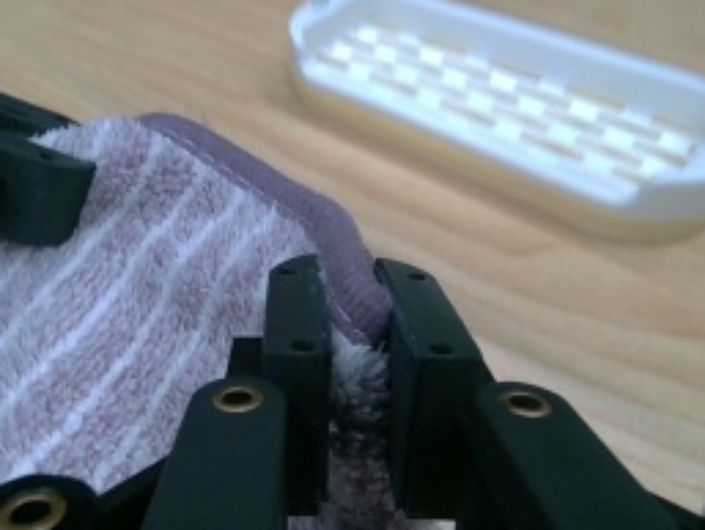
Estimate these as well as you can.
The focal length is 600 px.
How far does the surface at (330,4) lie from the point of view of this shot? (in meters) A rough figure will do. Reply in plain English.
The depth of the surface at (330,4) is 0.25 m.
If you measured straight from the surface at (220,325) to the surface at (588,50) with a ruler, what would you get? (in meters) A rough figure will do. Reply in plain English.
The surface at (588,50) lies at a distance from the surface at (220,325) of about 0.19 m.
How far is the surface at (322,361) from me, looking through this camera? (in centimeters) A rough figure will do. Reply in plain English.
The depth of the surface at (322,361) is 8 cm.
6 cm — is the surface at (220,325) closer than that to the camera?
No.
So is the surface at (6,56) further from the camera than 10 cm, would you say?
Yes.
